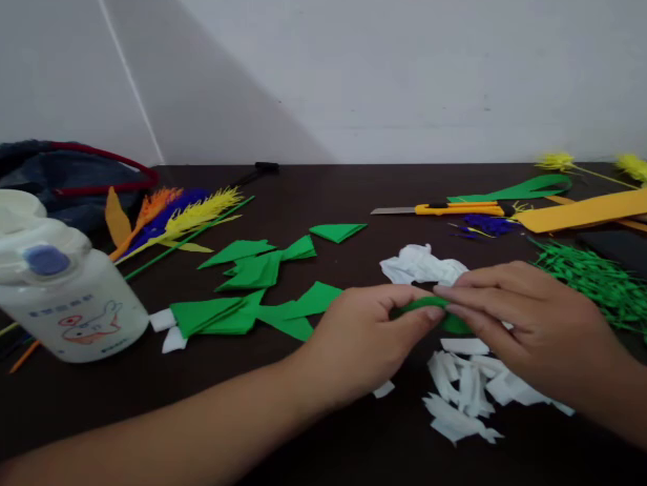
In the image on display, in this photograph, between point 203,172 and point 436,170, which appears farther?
point 203,172

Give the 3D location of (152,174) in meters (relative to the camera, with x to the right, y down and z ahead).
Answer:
(-0.316, -0.171, 0.610)

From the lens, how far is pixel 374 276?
385 millimetres

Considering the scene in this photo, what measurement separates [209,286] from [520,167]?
2.373 feet

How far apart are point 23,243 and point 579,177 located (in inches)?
32.14

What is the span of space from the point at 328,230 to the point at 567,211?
36.8cm

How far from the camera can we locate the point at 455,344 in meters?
0.29

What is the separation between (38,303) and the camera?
250 millimetres

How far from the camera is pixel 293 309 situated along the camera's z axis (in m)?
0.34

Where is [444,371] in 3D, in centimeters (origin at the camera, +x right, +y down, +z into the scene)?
(9.2, 12.6, 26.2)

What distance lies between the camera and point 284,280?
39.3cm

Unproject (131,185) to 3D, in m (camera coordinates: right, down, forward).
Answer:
(-0.320, -0.129, 0.554)

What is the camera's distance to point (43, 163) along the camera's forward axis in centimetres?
50.5

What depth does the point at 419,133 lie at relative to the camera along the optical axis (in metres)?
0.70

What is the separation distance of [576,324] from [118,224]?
1.795 ft

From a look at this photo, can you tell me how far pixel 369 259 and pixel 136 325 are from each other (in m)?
0.25

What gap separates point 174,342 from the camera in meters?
0.32

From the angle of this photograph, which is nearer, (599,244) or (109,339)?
(109,339)

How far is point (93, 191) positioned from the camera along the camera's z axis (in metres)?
0.51

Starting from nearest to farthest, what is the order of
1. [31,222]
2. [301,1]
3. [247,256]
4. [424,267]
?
1. [31,222]
2. [424,267]
3. [247,256]
4. [301,1]

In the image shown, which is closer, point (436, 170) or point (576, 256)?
point (576, 256)

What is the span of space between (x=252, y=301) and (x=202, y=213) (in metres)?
0.26

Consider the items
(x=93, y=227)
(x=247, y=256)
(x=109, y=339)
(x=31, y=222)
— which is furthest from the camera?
(x=93, y=227)
